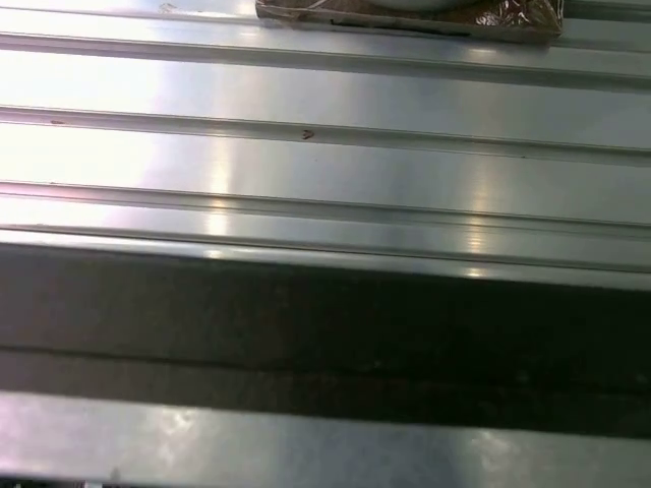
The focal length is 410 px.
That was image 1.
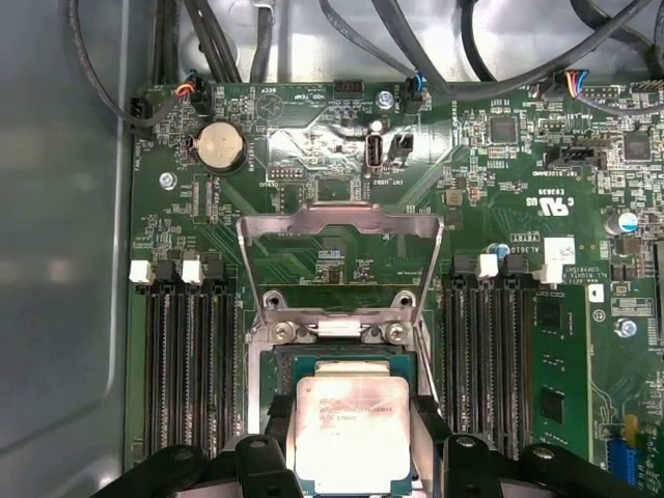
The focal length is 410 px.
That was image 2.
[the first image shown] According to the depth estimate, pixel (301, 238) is 20.5cm from the camera.
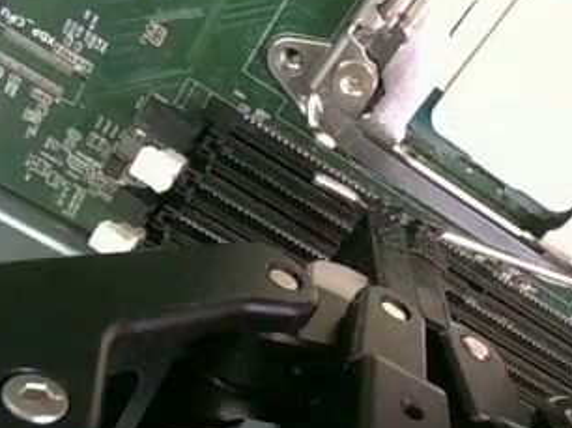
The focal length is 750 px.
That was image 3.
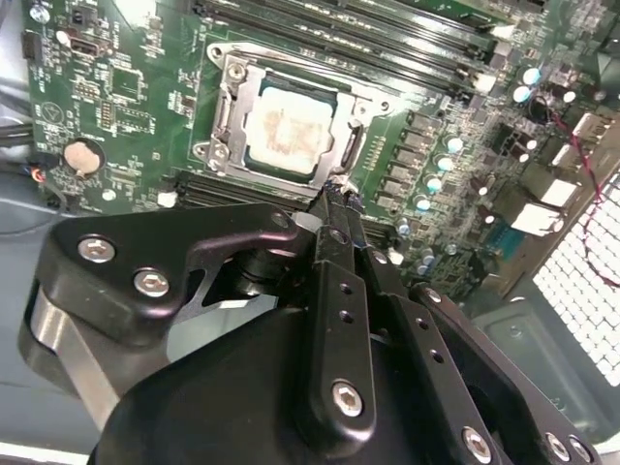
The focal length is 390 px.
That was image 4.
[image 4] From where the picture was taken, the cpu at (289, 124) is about 21.0cm away.
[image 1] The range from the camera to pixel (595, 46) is 21.4cm.
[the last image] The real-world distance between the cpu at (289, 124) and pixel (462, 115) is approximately 9.7cm.
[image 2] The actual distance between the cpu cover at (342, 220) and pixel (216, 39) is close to 10.5cm.
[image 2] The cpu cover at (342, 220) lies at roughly 17.7cm from the camera.
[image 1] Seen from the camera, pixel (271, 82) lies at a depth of 21.3cm.
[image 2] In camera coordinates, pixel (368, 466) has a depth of 15.5cm.
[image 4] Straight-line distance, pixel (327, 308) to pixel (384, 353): 1.8cm.
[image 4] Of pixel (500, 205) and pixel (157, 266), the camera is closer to pixel (157, 266).
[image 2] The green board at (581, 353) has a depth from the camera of 14.0cm.
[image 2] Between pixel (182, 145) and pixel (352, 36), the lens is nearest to pixel (352, 36).
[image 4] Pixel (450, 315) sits 11.1cm from the camera.
